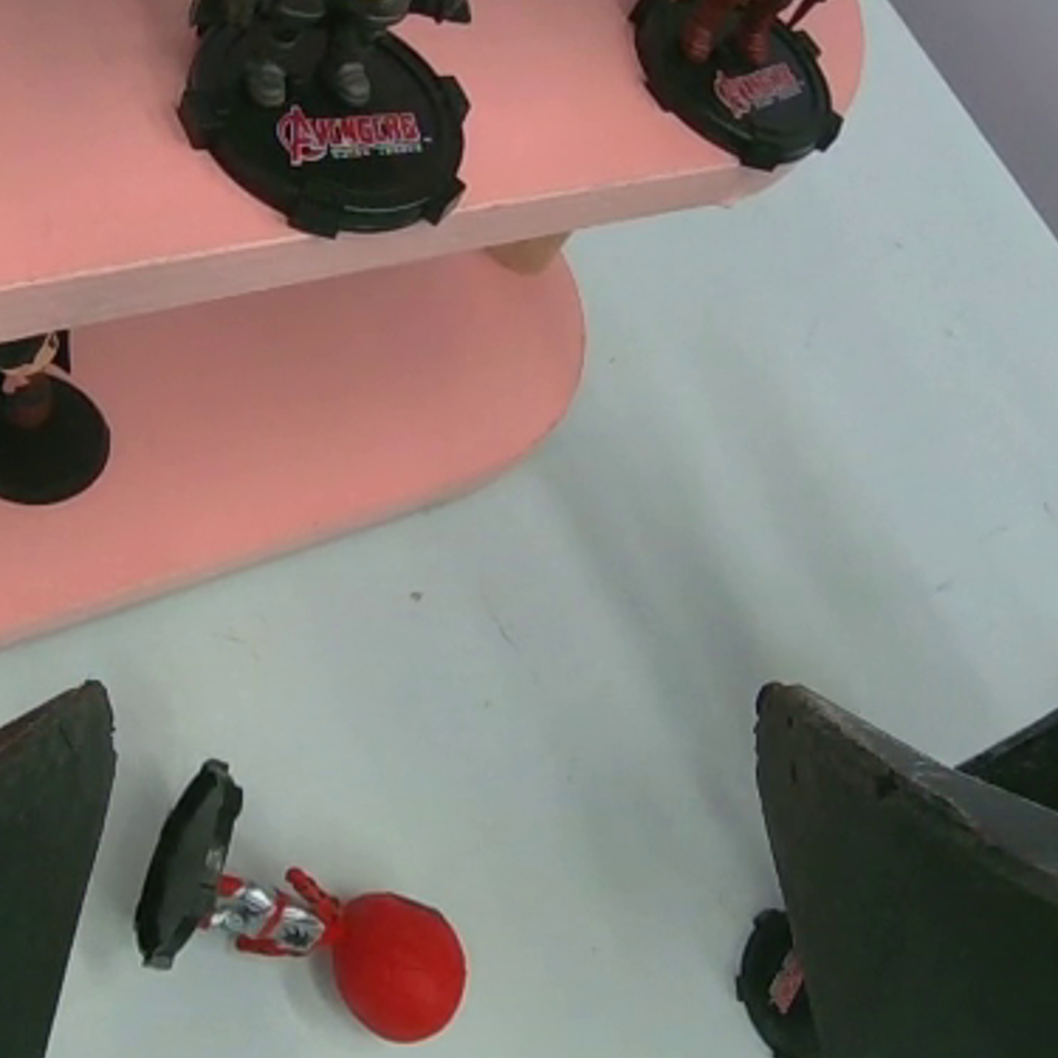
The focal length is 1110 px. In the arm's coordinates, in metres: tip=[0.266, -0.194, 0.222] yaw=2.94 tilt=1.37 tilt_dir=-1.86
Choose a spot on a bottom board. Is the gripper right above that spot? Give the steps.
Bottom board: pixel (283, 418)
Going straight down, the gripper lands at: (200, 924)
Gap right in the picture ≈ 0.015 m
Gap up in the picture ≈ 0.171 m
Picture right, in the arm's axes = (cos(yaw), sin(yaw)) = (cos(2.94), sin(2.94)) = (-0.980, 0.200)
Picture up, in the arm's axes = (-sin(yaw), cos(yaw)) = (-0.200, -0.980)
Move = gap right * picture right + gap up * picture up = 0.015 * (-0.980, 0.200) + 0.171 * (-0.200, -0.980) = (-0.049, -0.165) m
Target = tip + move = (0.266, -0.194) + (-0.049, -0.165) = (0.217, -0.359) m
Distance to move = sqrt((-0.049)^2 + (-0.165)^2) = 0.172 m
Lined up (within 0.02 m)? 0.172 >= 0.02, so no
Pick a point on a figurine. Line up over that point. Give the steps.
Figurine: pixel (396, 952)
Going straight down, the gripper lands at: (200, 924)
Gap right in the picture ≈ 0.059 m
Gap up in the picture ≈ -0.003 m
Picture right, in the arm's axes = (cos(yaw), sin(yaw)) = (cos(2.94), sin(2.94)) = (-0.980, 0.200)
Picture up, in the arm's axes = (-sin(yaw), cos(yaw)) = (-0.200, -0.980)
Move = gap right * picture right + gap up * picture up = 0.059 * (-0.980, 0.200) + (-0.003) * (-0.200, -0.980) = (-0.057, 0.015) m
Target = tip + move = (0.266, -0.194) + (-0.057, 0.015) = (0.209, -0.179) m
Distance to move = sqrt((-0.057)^2 + 0.015^2) = 0.059 m
Already lined up (within 0.02 m)? 0.059 >= 0.02, so no
